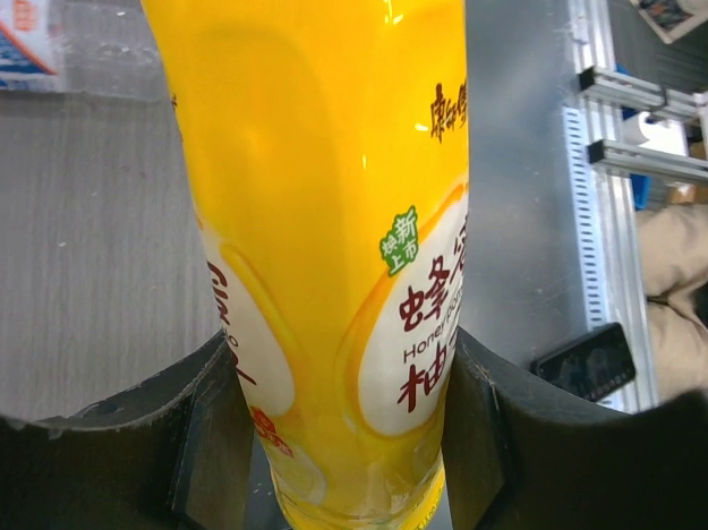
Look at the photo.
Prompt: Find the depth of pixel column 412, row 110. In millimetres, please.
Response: The depth is 62 mm.

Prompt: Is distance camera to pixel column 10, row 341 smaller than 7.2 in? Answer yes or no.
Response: No

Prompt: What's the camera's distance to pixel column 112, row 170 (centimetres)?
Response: 38.5 cm, roughly.

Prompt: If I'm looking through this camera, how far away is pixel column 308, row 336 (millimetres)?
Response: Pixel column 308, row 336 sits about 78 mm away.

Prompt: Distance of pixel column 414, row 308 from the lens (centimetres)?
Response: 8.0 cm, roughly.

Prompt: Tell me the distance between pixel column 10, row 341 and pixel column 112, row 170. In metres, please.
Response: Best guess: 0.157 m.

